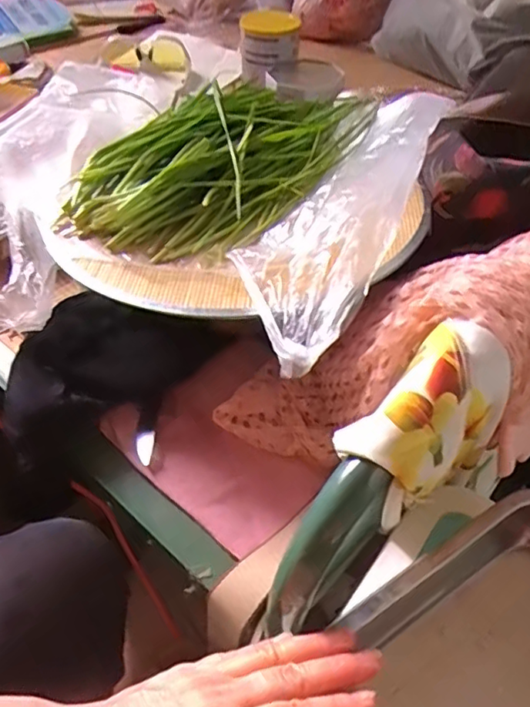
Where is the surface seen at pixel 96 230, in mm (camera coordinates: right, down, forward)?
(-150, -110, 507)

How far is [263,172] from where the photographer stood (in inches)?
21.36

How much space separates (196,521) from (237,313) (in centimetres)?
18.3

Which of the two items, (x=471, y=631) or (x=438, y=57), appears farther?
(x=438, y=57)

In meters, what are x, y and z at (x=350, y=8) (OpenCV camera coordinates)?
(0.164, -0.665, 1.092)

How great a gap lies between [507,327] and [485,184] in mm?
150

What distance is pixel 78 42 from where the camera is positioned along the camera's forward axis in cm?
93.7

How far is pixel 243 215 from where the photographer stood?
0.510 metres

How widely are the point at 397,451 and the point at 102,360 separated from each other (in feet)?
1.082

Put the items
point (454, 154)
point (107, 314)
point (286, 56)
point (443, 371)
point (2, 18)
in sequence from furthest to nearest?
point (2, 18), point (286, 56), point (107, 314), point (454, 154), point (443, 371)

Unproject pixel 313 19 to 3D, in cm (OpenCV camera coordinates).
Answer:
(9.4, -64.3, 109.2)

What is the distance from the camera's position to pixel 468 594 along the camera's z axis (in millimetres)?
388

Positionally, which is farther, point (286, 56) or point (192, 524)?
point (286, 56)

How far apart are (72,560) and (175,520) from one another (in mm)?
96

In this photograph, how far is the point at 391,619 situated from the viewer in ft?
1.194

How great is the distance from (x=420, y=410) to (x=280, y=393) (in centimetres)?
20.1

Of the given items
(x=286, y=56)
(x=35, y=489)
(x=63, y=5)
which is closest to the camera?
(x=35, y=489)

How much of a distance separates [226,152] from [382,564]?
382 millimetres

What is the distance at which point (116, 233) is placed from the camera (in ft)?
1.636

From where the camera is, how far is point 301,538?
32.4 centimetres

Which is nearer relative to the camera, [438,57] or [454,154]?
[454,154]

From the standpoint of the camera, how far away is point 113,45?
98.8cm

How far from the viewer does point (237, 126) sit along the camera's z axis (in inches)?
22.52
